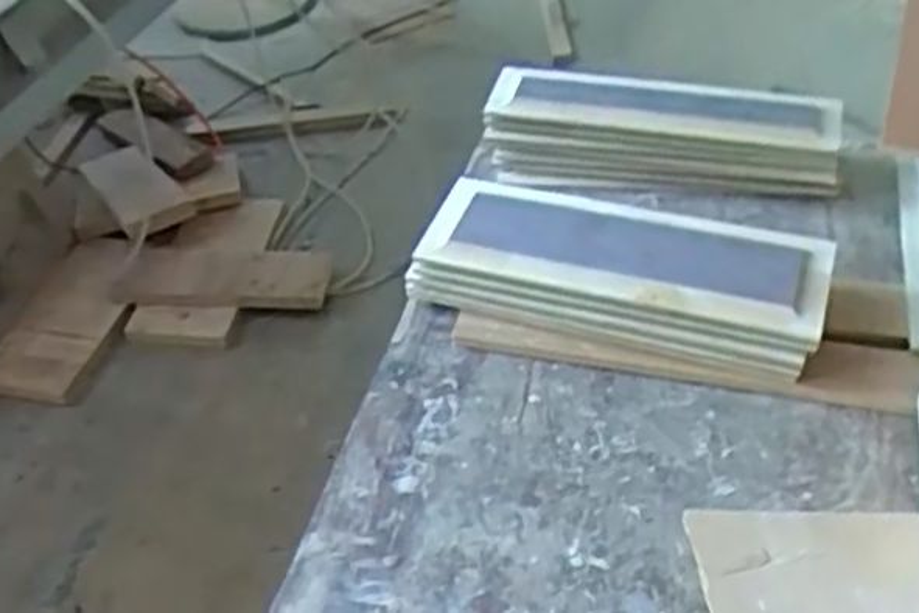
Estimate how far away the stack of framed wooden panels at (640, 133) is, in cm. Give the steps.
Edge pixels: (483, 124), (840, 146)
Actual span ~ 36.8 cm
Span in pixels = sqrt((840 - 483)**2 + (146 - 124)**2) = 358 px
Focal length ~ 1020 px
Distance = focal length * actual span / span in pixels = 1020 * 36.8 / 358 = 104.8 cm
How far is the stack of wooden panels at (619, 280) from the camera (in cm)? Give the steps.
Edge pixels: (419, 242), (826, 315)
Actual span ~ 38.5 cm
Span in pixels = sqrt((826 - 419)**2 + (315 - 242)**2) = 413 px
Distance = focal length * actual span / span in pixels = 1020 * 38.5 / 413 = 95.1 cm
